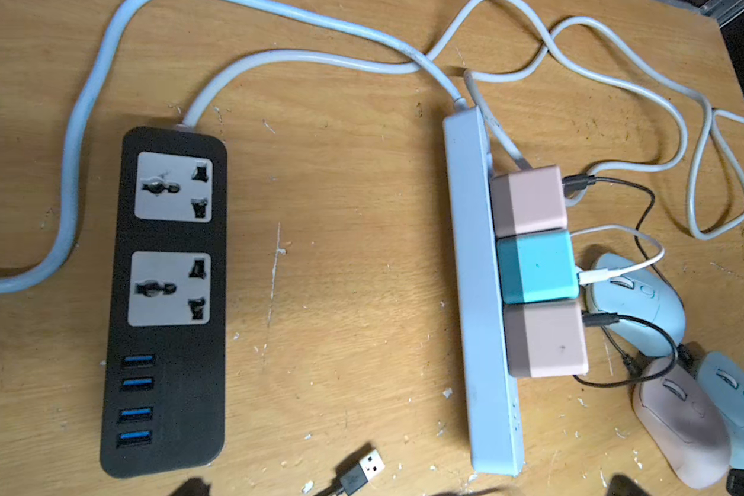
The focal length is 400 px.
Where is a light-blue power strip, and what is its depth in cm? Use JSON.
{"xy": [483, 303], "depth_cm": 24.5}
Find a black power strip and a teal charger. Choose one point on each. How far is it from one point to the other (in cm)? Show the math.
Black power strip: pixel (166, 303), depth ~ 18.5 cm
Teal charger: pixel (535, 266), depth ~ 24.3 cm
Gap across the image ~ 19.2 cm
Depth gap = 24.3 - 18.5 = 5.8 cm
Straight-line distance = sqrt(gap across the image**2 + depth gap**2) = sqrt(19.2**2 + 5.8**2) = 20.1 cm
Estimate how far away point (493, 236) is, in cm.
25.4
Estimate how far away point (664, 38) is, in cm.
49.3
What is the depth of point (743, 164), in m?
0.503
